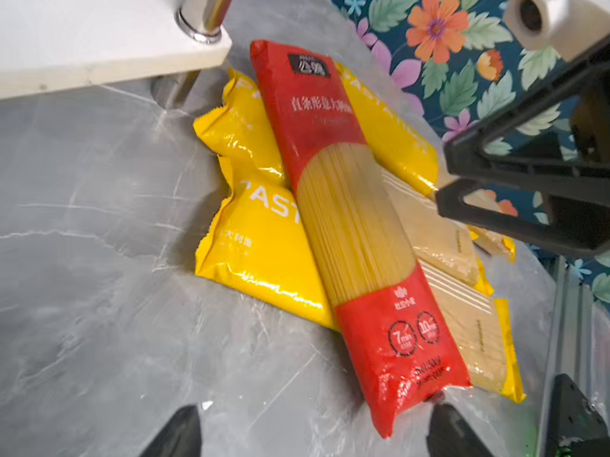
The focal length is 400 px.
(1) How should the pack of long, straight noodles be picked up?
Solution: Gently around the middle, without bending it
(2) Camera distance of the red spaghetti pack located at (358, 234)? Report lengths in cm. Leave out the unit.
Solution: 28.4
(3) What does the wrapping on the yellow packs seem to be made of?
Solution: Shiny, flexible plastic film
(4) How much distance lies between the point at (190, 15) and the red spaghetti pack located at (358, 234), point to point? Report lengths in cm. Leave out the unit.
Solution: 17.2
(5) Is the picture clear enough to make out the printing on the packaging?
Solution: Yes, much of the larger printing is readable, though the image is a little soft and the dark parts at the bottom edge are blurred.
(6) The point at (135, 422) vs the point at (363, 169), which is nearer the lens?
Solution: point at (135, 422)
